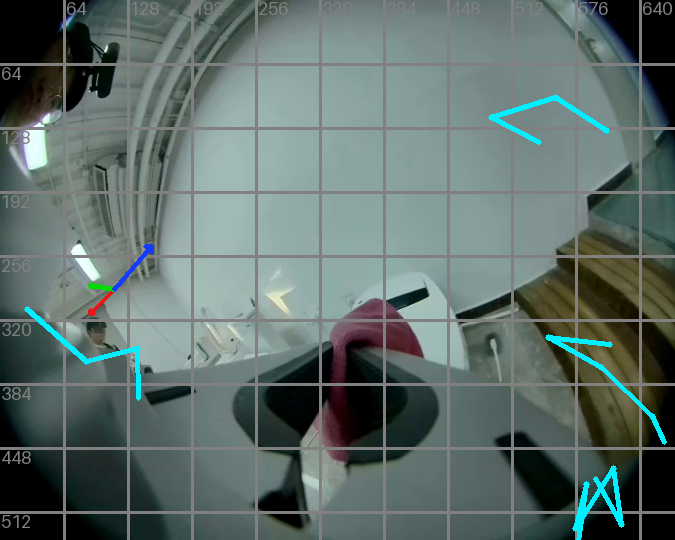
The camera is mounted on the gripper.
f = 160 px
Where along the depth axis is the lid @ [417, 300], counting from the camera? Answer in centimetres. roughly 51.2 centimetres
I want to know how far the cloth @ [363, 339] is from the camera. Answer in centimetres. roughly 10.2 centimetres
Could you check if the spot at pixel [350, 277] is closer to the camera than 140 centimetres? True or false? true
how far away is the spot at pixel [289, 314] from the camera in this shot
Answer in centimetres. roughly 123.9 centimetres
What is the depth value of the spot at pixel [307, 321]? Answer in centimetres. roughly 110.2 centimetres
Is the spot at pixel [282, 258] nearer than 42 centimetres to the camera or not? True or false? false
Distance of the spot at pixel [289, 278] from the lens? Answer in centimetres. roughly 107.7 centimetres
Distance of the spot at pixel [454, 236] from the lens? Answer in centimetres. roughly 64.9 centimetres
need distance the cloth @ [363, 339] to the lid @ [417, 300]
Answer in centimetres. roughly 48.8 centimetres
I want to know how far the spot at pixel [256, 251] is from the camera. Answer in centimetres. roughly 107.6 centimetres
